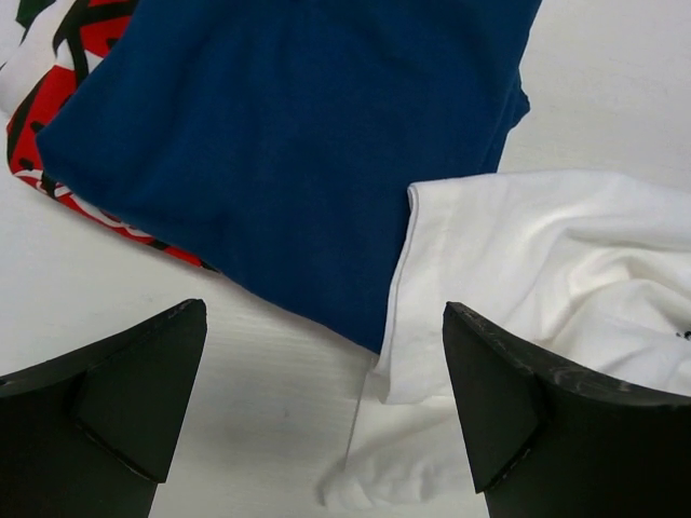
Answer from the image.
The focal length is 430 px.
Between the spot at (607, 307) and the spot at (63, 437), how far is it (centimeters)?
Approx. 31.5 centimeters
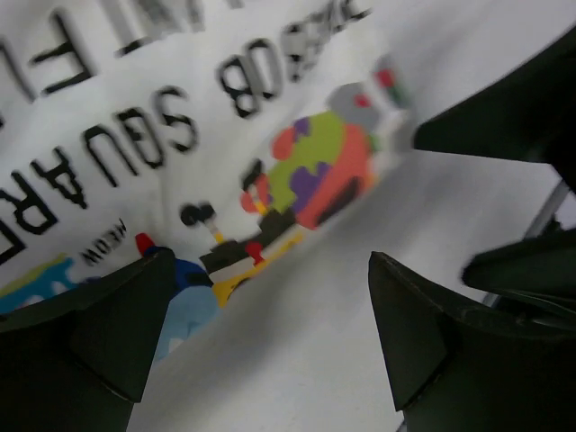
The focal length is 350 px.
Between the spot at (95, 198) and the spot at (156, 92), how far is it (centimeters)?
Approx. 4.9 centimeters
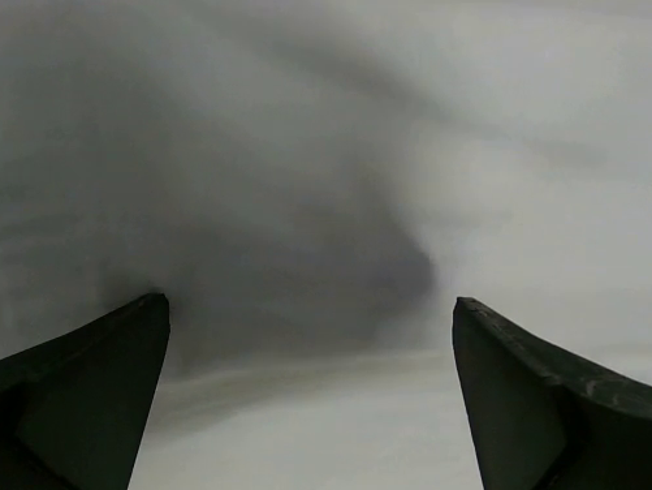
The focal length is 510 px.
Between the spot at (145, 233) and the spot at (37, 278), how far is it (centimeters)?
Approx. 3.3 centimeters
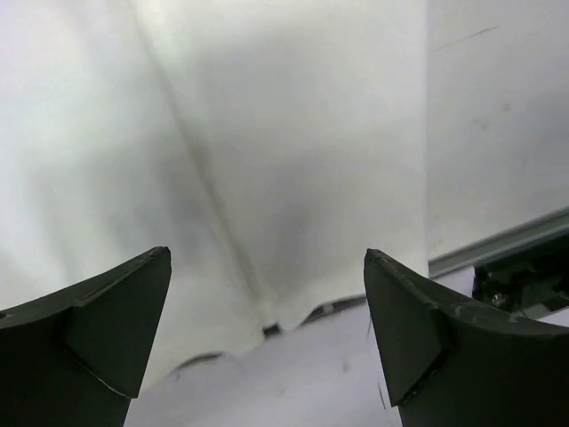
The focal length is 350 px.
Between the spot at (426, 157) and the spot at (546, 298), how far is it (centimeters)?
Approx. 21.3 centimeters
